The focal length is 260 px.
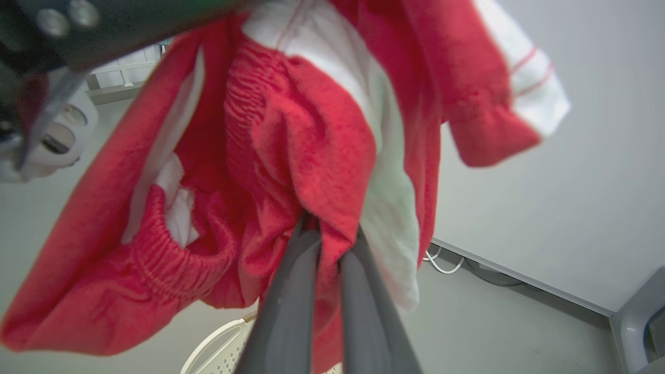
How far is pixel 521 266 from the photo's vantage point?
1.937ft

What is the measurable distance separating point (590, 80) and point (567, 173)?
169mm

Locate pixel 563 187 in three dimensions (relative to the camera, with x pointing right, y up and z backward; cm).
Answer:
(45.9, -0.2, -47.7)

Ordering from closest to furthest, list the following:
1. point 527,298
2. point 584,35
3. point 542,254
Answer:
point 584,35, point 542,254, point 527,298

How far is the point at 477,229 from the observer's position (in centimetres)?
61.9

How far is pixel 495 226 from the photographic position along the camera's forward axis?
589 mm

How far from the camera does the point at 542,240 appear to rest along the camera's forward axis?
1.771ft

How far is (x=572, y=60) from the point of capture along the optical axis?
395mm

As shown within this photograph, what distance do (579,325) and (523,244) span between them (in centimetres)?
25.0

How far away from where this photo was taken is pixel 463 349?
20.85 inches

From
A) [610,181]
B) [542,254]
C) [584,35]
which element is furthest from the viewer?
[542,254]

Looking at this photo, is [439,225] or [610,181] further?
[439,225]

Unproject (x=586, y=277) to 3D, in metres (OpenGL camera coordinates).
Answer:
(0.554, -0.195, -0.514)

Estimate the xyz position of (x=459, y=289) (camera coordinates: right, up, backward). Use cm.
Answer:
(33.9, -26.9, -65.4)

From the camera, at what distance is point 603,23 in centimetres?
35.4

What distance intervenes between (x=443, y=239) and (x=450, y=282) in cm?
11.4

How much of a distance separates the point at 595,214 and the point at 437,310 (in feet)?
1.248

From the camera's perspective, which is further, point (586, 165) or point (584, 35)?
point (586, 165)

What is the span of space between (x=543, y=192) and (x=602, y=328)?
0.396 metres

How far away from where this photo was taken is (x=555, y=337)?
54.7 centimetres

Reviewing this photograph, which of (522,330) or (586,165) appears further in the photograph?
(522,330)

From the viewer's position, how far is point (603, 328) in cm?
55.8

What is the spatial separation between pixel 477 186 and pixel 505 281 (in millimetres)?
299
